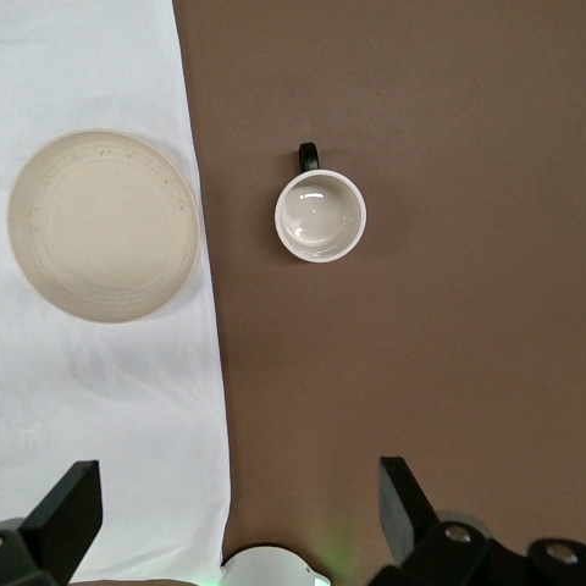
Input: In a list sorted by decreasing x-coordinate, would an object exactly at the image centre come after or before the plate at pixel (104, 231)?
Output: before
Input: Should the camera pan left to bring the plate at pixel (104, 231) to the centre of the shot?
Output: yes
